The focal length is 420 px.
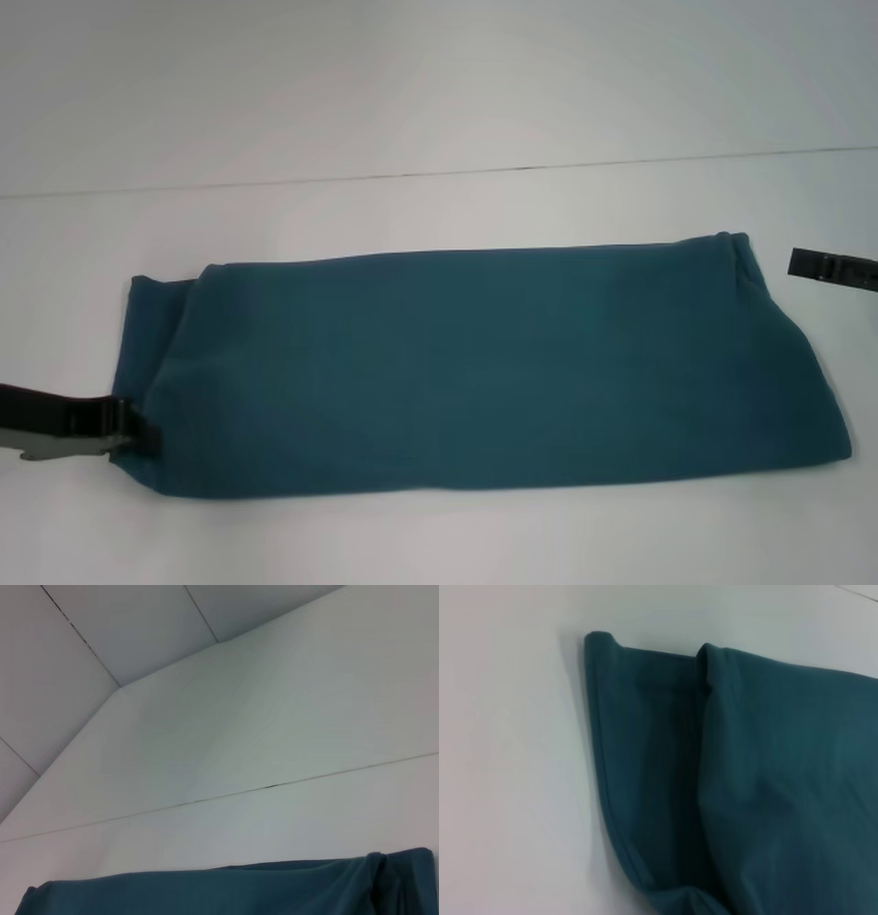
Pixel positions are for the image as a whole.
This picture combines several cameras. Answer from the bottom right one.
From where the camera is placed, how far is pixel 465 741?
18.5 centimetres

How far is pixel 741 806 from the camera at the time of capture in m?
0.228

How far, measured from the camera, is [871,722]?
0.340 meters

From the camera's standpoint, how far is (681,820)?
216 mm

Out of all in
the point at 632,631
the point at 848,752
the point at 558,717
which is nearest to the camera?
the point at 558,717

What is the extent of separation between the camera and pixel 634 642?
0.254 m

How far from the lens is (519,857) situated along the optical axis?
0.178 meters

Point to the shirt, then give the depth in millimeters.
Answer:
(769, 777), 253 millimeters

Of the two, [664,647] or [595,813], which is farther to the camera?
[664,647]

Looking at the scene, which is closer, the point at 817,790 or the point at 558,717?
the point at 558,717

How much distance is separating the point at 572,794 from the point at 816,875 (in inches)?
5.58

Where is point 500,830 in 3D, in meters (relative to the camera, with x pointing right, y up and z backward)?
(-0.065, -0.033, -0.178)

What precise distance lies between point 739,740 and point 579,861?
11.6 cm

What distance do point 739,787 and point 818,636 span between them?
19.7 cm

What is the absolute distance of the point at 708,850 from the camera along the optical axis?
213mm

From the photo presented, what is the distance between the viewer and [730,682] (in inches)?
10.02

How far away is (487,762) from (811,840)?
0.592ft

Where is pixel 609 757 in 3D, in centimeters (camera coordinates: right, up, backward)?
(-2.3, -0.2, -21.4)
